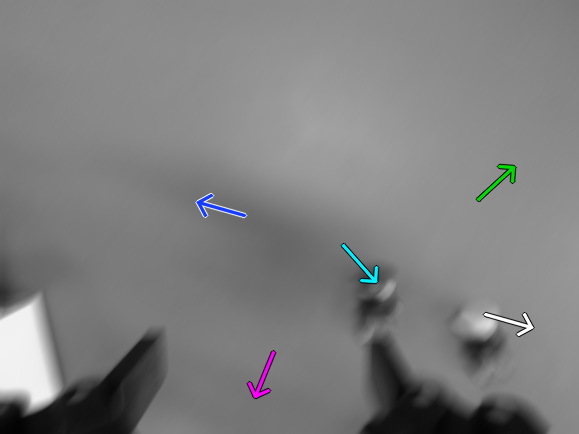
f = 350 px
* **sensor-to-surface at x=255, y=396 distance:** 16.8 inches
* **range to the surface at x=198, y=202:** 15.4 inches
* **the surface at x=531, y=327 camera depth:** 15.9 inches
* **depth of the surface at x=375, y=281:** 14.5 inches
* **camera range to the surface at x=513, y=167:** 14.7 inches
